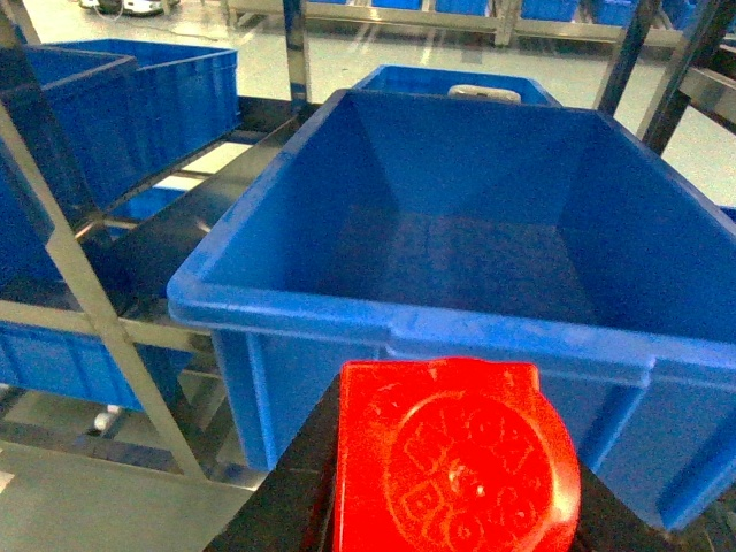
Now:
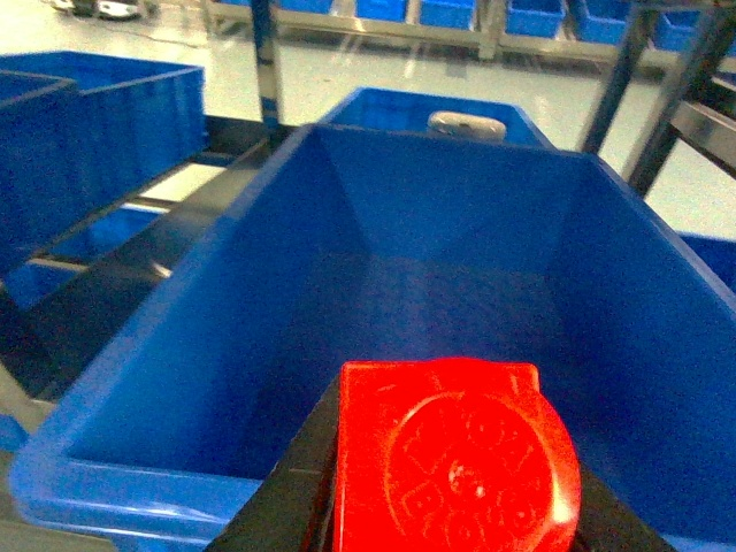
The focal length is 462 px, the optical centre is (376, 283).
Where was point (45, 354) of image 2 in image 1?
[126, 282]
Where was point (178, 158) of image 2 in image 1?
[215, 133]
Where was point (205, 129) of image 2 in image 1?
[238, 108]
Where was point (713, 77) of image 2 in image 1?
[720, 44]
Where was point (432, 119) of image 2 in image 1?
[452, 90]
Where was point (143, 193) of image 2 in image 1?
[183, 167]
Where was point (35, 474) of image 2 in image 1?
[184, 291]
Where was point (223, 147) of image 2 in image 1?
[253, 126]
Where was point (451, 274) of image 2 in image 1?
[471, 226]
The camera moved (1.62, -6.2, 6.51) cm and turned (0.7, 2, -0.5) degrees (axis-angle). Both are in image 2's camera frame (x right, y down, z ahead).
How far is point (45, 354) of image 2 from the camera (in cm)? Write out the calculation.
In image 1: (126, 282)
Lens distortion: small
Corrected for the turn = (126, 282) rotated by (-0.7, -2, 0.5) degrees = (105, 285)
Parallax in y = 285 - 354 = -69 px
Pixels from centre = 285 - 283 = 2 px
Depth = (focal length · move down - pixels from centre · move ahead) / parallax = (462 · (-6.2) - 2 · 6.51) / (-69) = (-2864.4 - 13.02) / (-69) = -2877.42 / (-69) = 41.7 cm
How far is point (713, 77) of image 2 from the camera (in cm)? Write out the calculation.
In image 1: (720, 44)
Lens distortion: small
Corrected for the turn = (720, 44) rotated by (-0.7, -2, 0.5) degrees = (696, 60)
Parallax in x = 696 - 713 = -17 px
Pixels from centre = 696 - 376 = 320 px
Depth = (focal length · move right - pixels from centre · move ahead) / parallax = (462 · 1.62 - 320 · 6.51) / (-17) = (748.44 - 2083.2) / (-17) = -1334.76 / (-17) = 78.5 cm
